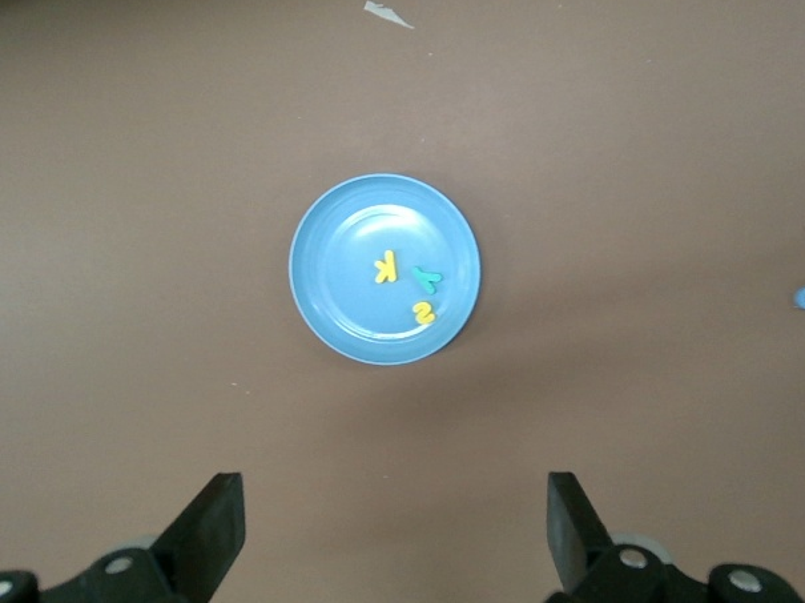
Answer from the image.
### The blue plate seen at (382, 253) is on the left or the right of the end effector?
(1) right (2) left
(2) left

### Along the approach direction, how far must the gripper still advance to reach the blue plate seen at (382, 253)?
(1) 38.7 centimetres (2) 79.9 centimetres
(1) 38.7 centimetres

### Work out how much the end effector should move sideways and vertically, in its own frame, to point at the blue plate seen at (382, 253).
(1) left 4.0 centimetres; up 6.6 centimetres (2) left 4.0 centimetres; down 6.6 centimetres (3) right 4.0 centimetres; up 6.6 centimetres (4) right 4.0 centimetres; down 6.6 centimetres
(1) left 4.0 centimetres; up 6.6 centimetres

